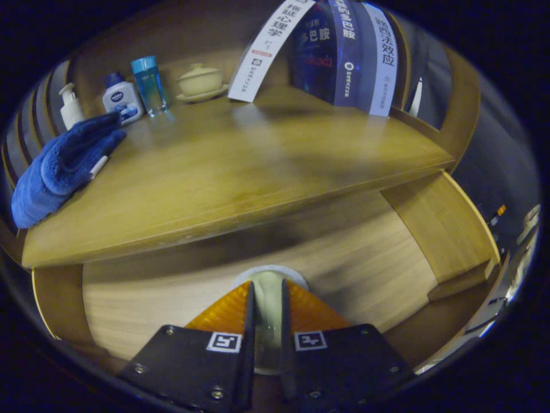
Given the wooden drawer seen at (157, 292) and the countertop seen at (243, 167), return the one closer to the camera. -> the countertop
the point at (248, 284) vs the lidded cream teacup seen at (200, 82), which is further away -> the lidded cream teacup seen at (200, 82)
Is the point at (292, 80) or is the point at (168, 234) the farther one from the camera? -> the point at (292, 80)
Determine whether the point at (236, 335) is located at a distance greater than 15 centimeters from the camera. Answer yes or no. -> no
